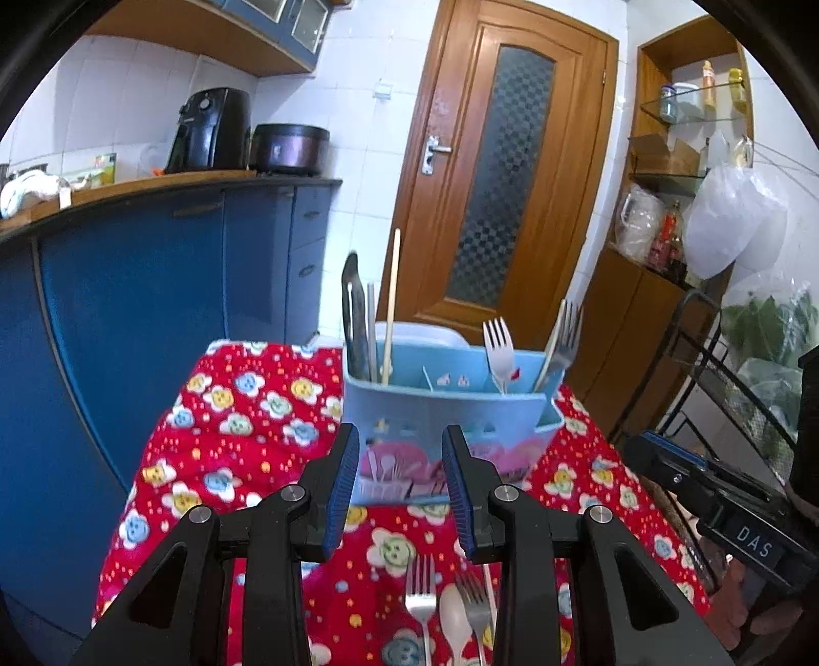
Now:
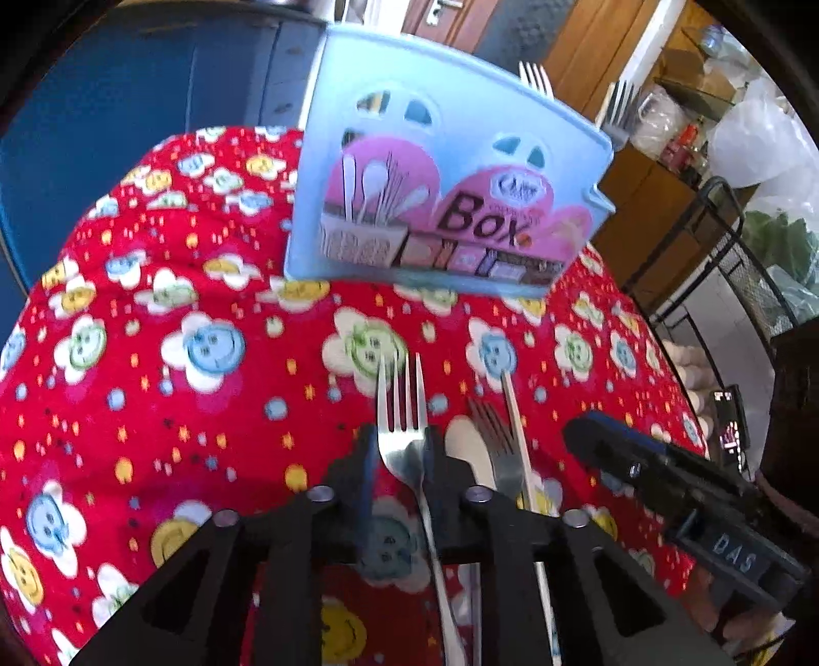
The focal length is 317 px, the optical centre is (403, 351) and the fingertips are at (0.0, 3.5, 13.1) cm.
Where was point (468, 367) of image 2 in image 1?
[455, 554]
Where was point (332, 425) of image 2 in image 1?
[374, 593]
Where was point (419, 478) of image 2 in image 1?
[423, 618]
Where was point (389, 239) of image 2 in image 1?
[401, 486]
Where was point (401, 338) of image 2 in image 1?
[411, 543]
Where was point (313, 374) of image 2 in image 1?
[362, 566]
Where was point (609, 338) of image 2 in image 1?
[578, 501]
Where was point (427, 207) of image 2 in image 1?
[422, 470]
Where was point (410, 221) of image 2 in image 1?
[413, 476]
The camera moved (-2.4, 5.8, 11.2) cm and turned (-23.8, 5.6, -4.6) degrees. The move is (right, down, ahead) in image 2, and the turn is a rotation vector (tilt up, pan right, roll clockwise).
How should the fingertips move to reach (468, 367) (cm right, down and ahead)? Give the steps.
In image 1: (455, 554)
Lens distortion: too large to triangulate
Estimated depth ≈ 16.2 cm
Right of the camera = (x − centre x) × depth ÷ focal length = (468 − 403) × 16.2 ÷ 317 = 3.3 cm
Down from the camera = (y − centre y) × depth ÷ focal length = (367 − 351) × 16.2 ÷ 317 = 0.8 cm
From the fingertips = (right, down, depth) − fingertips = (3.3, 0.8, 16.2) − (0.0, 3.5, 13.1) = (3.3, -2.7, 3.1) cm
Would the fingertips close on that exact spot? no
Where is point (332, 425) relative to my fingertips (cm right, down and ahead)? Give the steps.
In image 1: (374, 593)
Lens distortion: too large to triangulate
Estimated depth ≈ 12.6 cm
Right of the camera ≈ -2.9 cm
Down from the camera ≈ 3.1 cm
From the fingertips = (right, down, depth) − fingertips = (-2.9, 3.1, 12.6) − (0.0, 3.5, 13.1) = (-2.9, -0.4, -0.5) cm
Would the fingertips close on that exact spot? maybe
